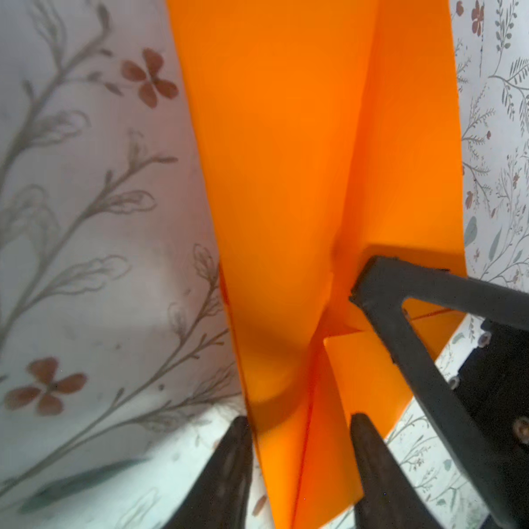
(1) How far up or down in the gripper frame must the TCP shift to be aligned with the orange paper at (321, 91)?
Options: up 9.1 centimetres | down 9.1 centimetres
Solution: up 9.1 centimetres
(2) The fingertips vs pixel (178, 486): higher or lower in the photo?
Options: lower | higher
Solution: higher
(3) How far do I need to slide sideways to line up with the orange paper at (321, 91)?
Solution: Right 0.6 centimetres
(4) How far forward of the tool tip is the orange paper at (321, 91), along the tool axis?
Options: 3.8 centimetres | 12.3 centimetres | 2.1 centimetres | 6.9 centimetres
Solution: 3.8 centimetres
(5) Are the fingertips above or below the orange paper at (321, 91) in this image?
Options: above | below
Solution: below
